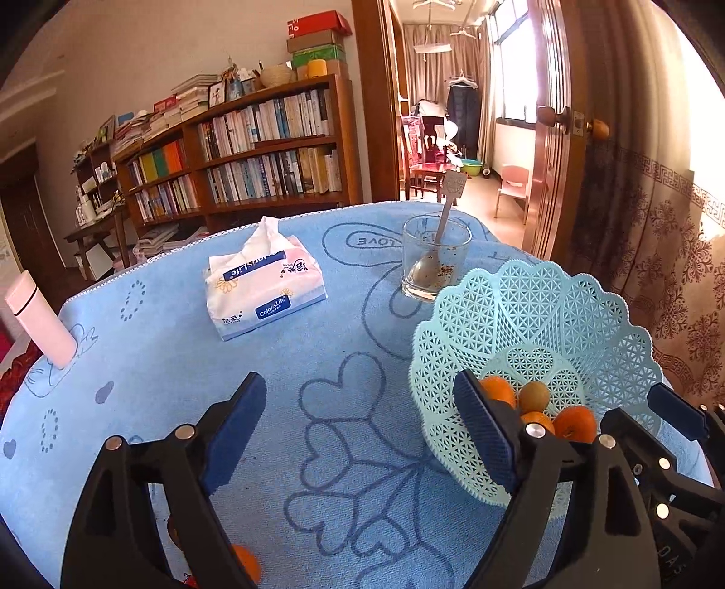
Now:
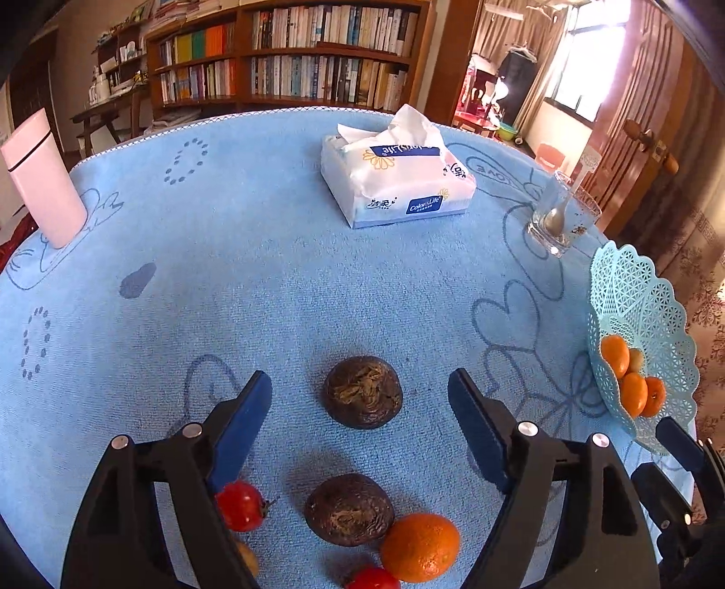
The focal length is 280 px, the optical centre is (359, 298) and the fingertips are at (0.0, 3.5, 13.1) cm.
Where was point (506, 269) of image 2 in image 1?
[350, 344]
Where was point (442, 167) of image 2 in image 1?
[280, 270]
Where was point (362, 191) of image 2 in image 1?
[213, 315]
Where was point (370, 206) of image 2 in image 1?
[226, 323]
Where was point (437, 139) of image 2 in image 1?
[282, 243]
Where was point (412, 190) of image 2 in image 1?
[253, 301]
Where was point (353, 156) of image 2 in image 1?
[210, 286]
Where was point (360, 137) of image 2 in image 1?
[220, 265]
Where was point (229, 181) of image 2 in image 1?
[156, 315]
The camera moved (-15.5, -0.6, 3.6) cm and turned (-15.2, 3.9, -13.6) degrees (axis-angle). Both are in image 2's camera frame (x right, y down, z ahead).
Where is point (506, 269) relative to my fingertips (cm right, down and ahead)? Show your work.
Same point in image 1: (350, 344)
Lens distortion: too large to triangulate
Depth ~ 22.0 cm
Right of the camera ~ 12.9 cm
Down from the camera ~ -2.5 cm
Offset = (right, down, depth) - fingertips = (12.9, -2.5, 22.0) - (0.0, 3.5, 13.1) = (12.9, -6.0, 8.9) cm
Is that point where the fingertips would close? no
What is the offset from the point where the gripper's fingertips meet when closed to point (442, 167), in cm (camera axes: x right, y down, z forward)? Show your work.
Same point in image 1: (280, 270)
Lens distortion: too large to triangulate
Depth ~ 21.7 cm
Right of the camera ~ 7.2 cm
Down from the camera ~ -11.4 cm
Offset = (right, down, depth) - fingertips = (7.2, -11.4, 21.7) - (0.0, 3.5, 13.1) = (7.2, -14.9, 8.6) cm
Is that point where the fingertips would close? no
